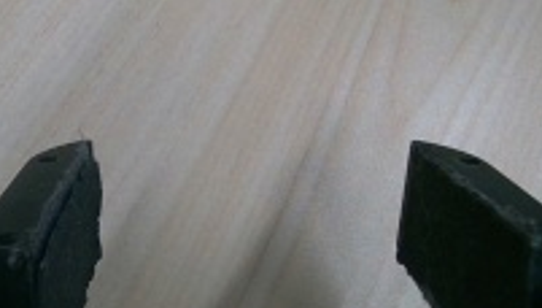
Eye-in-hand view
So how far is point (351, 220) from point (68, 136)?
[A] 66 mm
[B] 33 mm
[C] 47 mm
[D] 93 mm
A
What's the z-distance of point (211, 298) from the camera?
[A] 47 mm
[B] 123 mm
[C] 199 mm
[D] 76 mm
B
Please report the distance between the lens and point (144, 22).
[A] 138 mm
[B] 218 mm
A
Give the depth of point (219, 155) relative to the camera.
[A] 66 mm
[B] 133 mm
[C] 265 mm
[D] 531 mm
B
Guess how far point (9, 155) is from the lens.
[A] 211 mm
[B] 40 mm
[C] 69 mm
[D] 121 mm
D
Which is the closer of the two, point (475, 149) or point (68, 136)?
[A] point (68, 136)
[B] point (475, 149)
A
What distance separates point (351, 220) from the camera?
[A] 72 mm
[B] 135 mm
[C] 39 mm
B
